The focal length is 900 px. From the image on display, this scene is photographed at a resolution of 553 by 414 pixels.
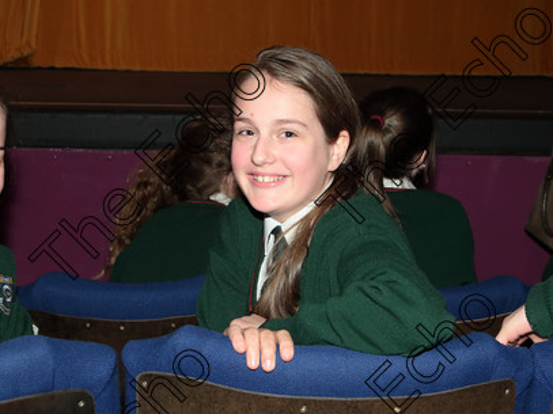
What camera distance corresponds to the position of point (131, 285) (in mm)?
1759

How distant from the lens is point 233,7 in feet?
21.5

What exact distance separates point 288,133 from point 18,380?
0.65 metres

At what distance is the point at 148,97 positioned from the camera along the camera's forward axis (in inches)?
177

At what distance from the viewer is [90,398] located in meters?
1.17

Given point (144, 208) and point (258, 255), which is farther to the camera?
point (144, 208)

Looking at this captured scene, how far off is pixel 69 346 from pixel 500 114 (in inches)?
107

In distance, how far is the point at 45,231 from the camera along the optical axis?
337cm

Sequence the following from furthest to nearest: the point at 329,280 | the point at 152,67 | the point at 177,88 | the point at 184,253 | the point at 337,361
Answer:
the point at 152,67
the point at 177,88
the point at 184,253
the point at 329,280
the point at 337,361

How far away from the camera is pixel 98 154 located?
3.39 meters

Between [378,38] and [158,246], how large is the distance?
4.98 meters

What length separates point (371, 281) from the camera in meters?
1.26

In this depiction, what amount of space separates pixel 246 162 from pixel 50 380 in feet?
1.85

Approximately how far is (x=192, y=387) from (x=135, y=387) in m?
0.09

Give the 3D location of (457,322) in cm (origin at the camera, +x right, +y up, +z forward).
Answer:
(34, -21, 169)

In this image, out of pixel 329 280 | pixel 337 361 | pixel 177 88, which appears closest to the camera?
pixel 337 361

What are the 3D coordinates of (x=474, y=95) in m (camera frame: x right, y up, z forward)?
(1.14, 0.64, 5.16)

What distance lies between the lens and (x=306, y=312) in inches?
50.8

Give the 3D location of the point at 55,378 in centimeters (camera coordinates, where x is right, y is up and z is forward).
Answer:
(-28, -22, 115)

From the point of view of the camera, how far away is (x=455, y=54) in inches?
269

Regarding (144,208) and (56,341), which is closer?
(56,341)

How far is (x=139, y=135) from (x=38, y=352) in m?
2.39
